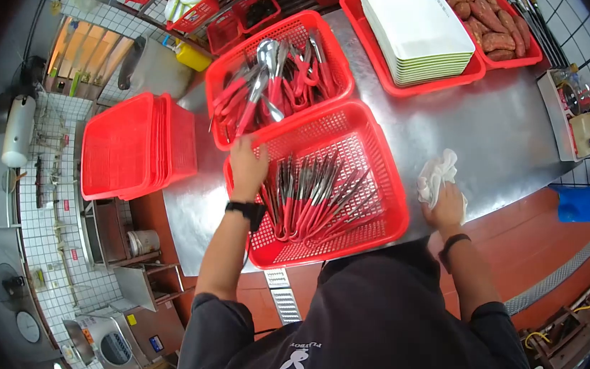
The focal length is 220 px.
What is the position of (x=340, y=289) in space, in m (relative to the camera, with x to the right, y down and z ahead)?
(0.093, 0.213, 0.406)

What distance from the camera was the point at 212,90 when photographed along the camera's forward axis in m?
0.644

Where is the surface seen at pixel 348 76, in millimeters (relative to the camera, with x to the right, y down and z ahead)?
(130, -266, 484)

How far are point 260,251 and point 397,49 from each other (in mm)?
640

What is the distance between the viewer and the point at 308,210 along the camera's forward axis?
59.0 cm

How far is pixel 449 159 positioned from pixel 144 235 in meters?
2.852

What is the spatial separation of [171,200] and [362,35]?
99.5 centimetres

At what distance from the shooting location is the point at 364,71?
57.9cm

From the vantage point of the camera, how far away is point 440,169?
1.546 ft

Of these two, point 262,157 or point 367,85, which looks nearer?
point 262,157

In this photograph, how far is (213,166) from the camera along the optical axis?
79.6cm

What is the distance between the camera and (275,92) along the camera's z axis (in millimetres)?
589

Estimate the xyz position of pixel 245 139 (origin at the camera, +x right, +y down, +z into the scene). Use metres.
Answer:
(-0.115, -0.105, 0.495)

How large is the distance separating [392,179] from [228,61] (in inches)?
25.05

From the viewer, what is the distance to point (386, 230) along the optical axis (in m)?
0.481

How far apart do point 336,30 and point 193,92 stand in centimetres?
66.4

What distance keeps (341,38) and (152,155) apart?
0.741 m

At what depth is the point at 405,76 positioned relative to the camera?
41.9 centimetres

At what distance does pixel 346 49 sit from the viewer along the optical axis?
0.597 m
